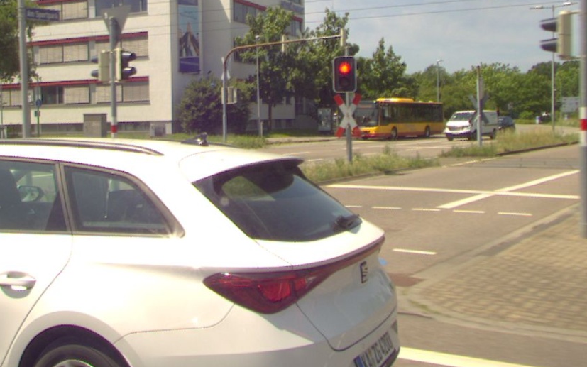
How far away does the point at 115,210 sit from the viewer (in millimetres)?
2969

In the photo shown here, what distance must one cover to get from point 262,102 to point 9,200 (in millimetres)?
57789

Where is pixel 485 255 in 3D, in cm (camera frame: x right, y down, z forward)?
(220, 80, 882)

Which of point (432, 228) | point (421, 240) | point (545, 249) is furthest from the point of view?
point (432, 228)

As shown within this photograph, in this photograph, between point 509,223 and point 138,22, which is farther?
point 138,22

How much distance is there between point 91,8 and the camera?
168ft

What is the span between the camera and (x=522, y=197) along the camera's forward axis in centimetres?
1495

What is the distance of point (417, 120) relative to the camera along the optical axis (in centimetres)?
5764

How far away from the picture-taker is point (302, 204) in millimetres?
3058

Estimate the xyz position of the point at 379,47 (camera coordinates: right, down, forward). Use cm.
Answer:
(818, -1296, 7009)

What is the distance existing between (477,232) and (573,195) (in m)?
5.53

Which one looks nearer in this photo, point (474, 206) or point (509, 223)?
point (509, 223)

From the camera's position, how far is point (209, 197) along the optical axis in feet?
9.57

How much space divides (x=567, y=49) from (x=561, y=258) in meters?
2.81

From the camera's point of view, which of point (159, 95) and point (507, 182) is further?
point (159, 95)

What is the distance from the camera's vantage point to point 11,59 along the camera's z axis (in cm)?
4060

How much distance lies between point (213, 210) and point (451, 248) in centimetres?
699

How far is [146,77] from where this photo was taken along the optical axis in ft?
164

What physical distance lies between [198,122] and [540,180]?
32.7m

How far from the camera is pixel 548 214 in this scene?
41.3ft

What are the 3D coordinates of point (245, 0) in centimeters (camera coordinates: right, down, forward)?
(-404, -1468, 5746)

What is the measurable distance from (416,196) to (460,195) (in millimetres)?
894

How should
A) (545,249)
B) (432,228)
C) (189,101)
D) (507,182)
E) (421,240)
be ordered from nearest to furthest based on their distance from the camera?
(545,249) < (421,240) < (432,228) < (507,182) < (189,101)
